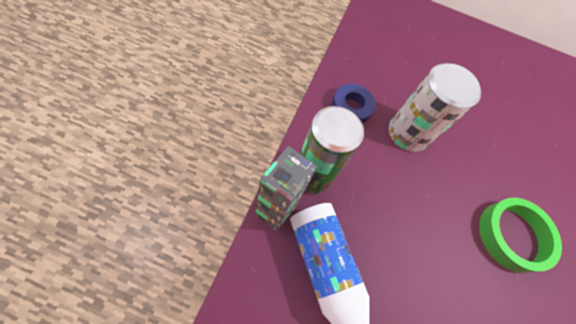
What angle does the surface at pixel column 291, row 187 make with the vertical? roughly 90°
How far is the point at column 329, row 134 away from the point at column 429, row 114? roughly 0.164 metres
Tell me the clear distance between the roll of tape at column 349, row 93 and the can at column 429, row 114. roughly 0.031 metres
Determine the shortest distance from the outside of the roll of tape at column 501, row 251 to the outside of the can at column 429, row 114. roughly 0.118 metres
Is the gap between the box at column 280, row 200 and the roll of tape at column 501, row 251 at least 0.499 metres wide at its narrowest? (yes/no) no
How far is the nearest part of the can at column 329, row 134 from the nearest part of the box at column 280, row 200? roughly 0.018 metres
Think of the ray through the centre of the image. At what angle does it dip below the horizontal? roughly 64°
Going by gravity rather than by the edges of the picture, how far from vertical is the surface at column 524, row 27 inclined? roughly 0°
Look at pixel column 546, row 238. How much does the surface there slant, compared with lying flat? roughly 90°
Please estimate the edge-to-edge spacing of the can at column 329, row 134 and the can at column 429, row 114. roughly 0.114 metres
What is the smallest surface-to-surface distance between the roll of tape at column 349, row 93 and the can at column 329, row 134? roughly 0.079 metres
